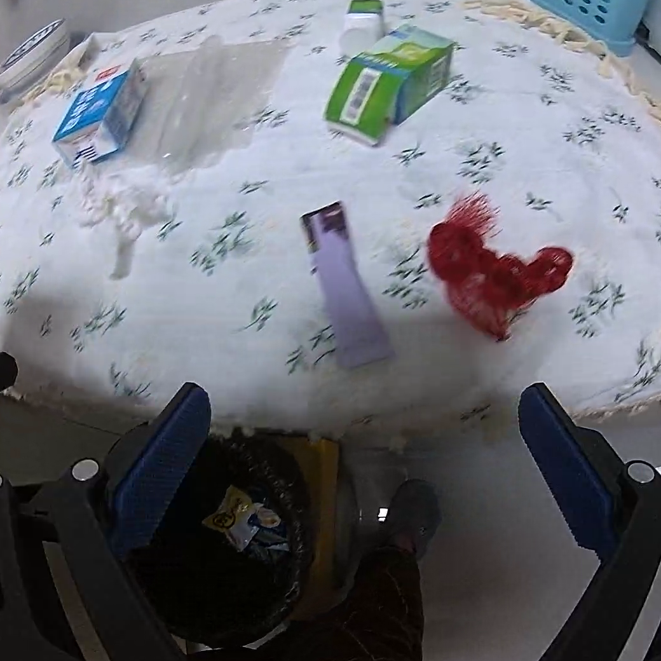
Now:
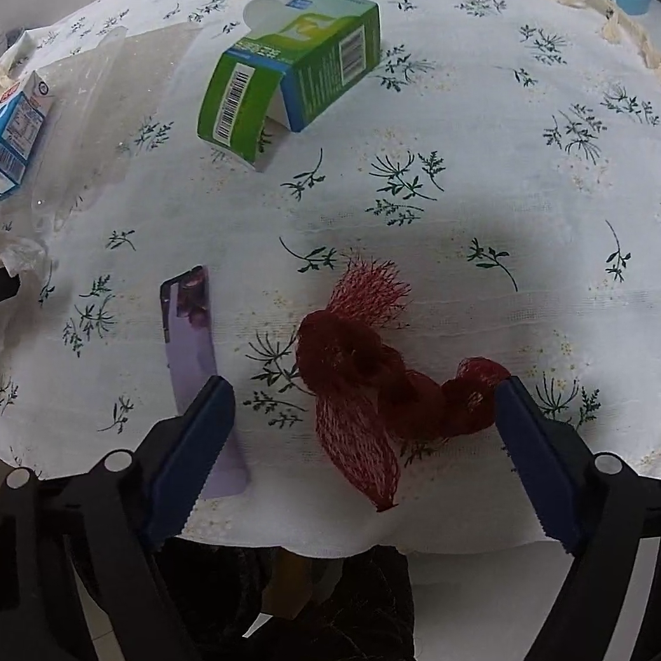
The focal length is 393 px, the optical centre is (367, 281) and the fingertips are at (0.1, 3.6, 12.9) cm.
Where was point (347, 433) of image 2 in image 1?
[467, 302]
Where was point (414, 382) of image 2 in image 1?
[510, 264]
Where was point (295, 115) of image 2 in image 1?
[401, 111]
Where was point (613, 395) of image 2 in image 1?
[631, 288]
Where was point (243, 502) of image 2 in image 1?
[388, 366]
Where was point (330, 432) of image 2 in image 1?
[455, 302]
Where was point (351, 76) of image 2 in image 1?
[431, 91]
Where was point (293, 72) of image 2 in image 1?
[410, 78]
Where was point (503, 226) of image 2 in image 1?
[545, 186]
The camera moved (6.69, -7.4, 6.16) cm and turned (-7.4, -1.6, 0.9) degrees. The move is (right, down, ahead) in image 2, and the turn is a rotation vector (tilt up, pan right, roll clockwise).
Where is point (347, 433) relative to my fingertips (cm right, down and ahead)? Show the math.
Match in image 1: (467, 302)
Lens distortion: small
Without the rotation = (467, 302) rotated by (7.4, 1.6, -0.9) degrees = (479, 249)
Disparity in y = 249 - 433 = -184 px
Pixels from centre = 249 - 281 = -32 px
Depth = (focal length * move down - pixels from centre * move ahead) / disparity = (393 * (-7.4) - (-32) * 6.16) / (-184) = (-2908.2 - (-197.12)) / (-184) = -2711.08 / (-184) = 14.7 cm
Right of the camera ~ -0.8 cm
Down from the camera ~ 6.0 cm
Offset = (right, down, depth) - fingertips = (-0.8, 6.0, 14.7) - (0.1, 3.6, 12.9) = (-0.9, 2.4, 1.8) cm
Between the fingers? no
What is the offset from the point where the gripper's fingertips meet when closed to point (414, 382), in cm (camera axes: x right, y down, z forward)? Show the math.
Match in image 1: (510, 264)
Lens distortion: small
Without the rotation = (510, 264) rotated by (7.4, 1.6, -0.9) degrees = (524, 210)
Disparity in y = 210 - 382 = -172 px
Pixels from centre = 210 - 281 = -71 px
Depth = (focal length * move down - pixels from centre * move ahead) / disparity = (393 * (-7.4) - (-71) * 6.16) / (-172) = (-2908.2 - (-437.36)) / (-172) = -2470.84 / (-172) = 14.4 cm
Right of the camera = (x - centre x) * depth / focal length = (414 - 367) * 14.4 / 393 = 1.7 cm
Down from the camera = (y - centre y) * depth / focal length = (382 - 281) * 14.4 / 393 = 3.7 cm
Offset = (right, down, depth) - fingertips = (1.7, 3.7, 14.4) - (0.1, 3.6, 12.9) = (1.6, 0.1, 1.5) cm
Between the fingers? maybe
